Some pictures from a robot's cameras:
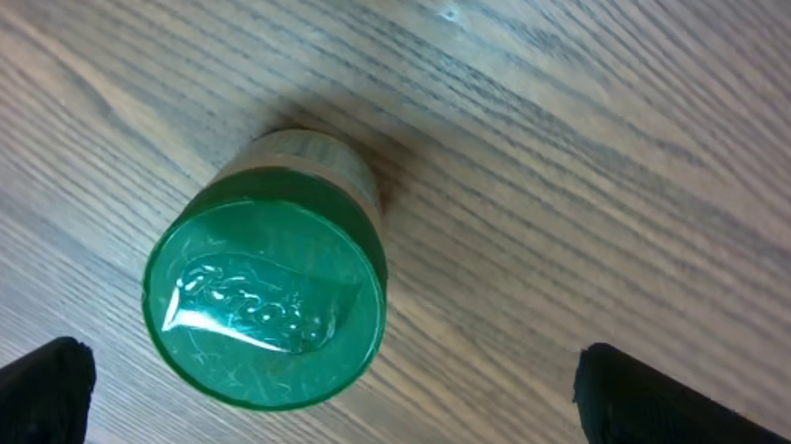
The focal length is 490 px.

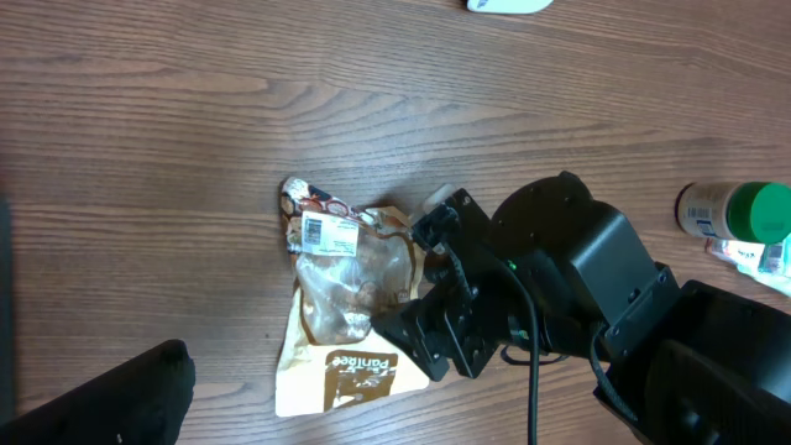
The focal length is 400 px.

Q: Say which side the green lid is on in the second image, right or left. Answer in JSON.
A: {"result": "right"}
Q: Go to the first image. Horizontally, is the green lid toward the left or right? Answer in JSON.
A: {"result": "left"}
